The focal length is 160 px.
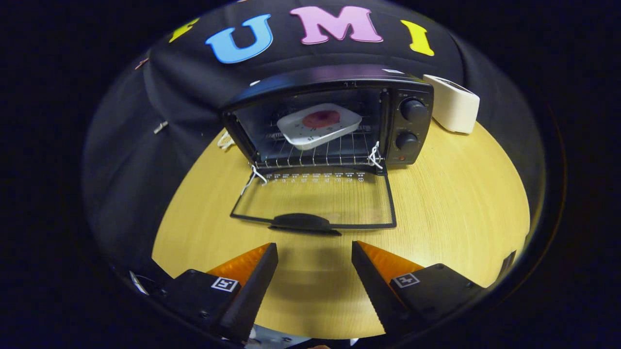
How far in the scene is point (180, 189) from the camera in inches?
16.51

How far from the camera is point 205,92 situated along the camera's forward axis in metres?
0.527

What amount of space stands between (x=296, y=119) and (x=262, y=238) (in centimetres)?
28.5

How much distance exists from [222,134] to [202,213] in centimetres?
44.0

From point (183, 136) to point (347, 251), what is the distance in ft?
2.920

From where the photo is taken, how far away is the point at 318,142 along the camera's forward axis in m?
0.270

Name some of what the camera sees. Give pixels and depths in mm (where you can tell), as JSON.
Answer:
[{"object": "white plate", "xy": [305, 133], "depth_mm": 284}, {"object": "wire rack", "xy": [315, 154]}, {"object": "white appliance", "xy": [453, 104]}, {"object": "toaster oven", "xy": [335, 116], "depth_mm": 300}]

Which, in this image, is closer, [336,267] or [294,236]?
[336,267]

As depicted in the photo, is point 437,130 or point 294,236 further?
point 437,130

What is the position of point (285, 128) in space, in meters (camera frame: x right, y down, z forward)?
(-0.060, -0.127, 0.313)

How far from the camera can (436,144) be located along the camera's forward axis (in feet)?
0.973

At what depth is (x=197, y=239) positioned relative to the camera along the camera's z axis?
0.271 metres

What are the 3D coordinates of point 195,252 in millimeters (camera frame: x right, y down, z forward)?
(-274, 188, 249)

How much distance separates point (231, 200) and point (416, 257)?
37.6cm

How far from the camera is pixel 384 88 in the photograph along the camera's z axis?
0.154 metres

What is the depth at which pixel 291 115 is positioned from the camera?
1.124 ft

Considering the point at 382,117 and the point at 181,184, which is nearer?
the point at 382,117

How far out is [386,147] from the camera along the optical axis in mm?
231
